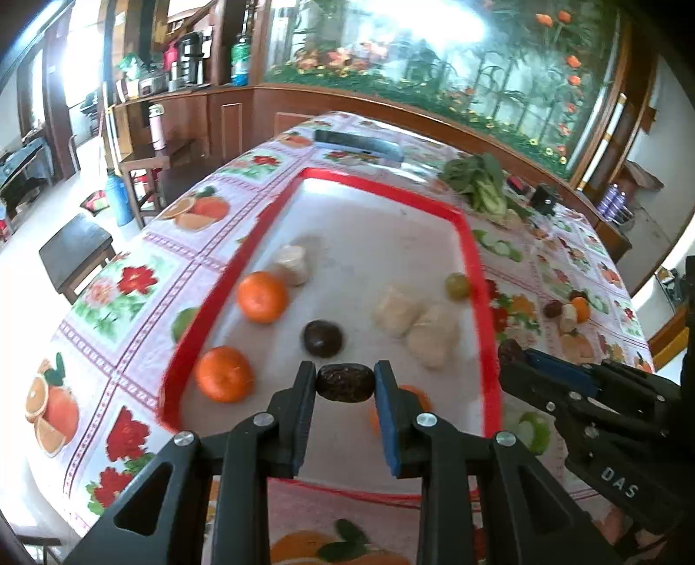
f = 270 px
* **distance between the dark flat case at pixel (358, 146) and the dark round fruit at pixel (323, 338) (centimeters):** 38.3
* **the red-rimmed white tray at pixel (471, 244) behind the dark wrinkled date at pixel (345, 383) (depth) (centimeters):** 13.9
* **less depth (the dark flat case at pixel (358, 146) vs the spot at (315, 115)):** dark flat case at pixel (358, 146)
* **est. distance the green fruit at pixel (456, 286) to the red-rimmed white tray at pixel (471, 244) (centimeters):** 6.3
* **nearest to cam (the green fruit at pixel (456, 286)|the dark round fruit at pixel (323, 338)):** dark round fruit
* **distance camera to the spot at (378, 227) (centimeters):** 27.9
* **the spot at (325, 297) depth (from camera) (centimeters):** 20.9
